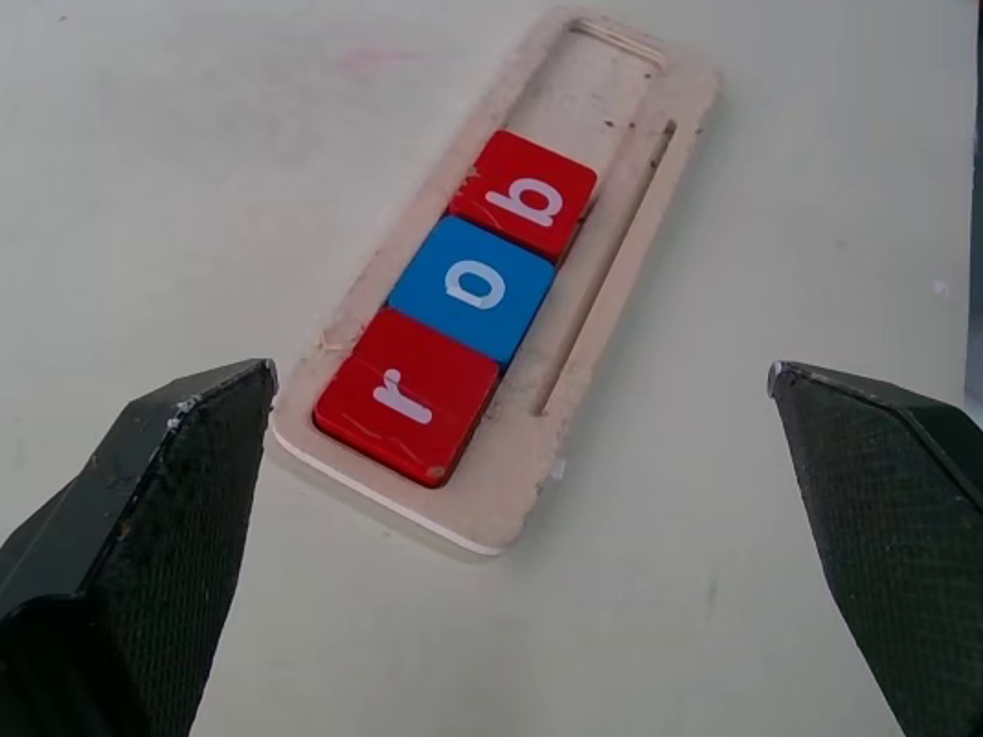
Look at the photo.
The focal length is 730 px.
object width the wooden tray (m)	0.059
